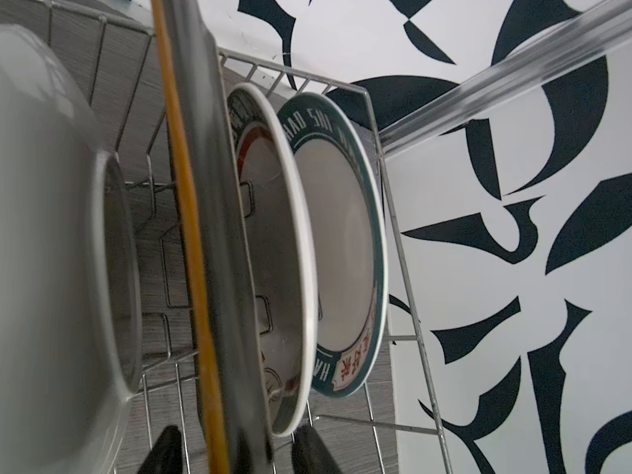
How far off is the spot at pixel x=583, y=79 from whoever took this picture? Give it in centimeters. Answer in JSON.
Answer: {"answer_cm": 44.4}
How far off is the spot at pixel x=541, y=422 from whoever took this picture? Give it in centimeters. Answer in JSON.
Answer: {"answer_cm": 40.3}
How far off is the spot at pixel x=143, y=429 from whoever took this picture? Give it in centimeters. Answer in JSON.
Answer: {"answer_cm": 22.3}
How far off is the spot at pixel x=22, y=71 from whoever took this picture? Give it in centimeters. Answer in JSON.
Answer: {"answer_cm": 8.8}
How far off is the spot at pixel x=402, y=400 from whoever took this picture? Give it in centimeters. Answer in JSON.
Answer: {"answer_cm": 51.0}
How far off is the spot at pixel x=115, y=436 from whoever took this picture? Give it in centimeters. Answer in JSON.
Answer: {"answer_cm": 12.0}
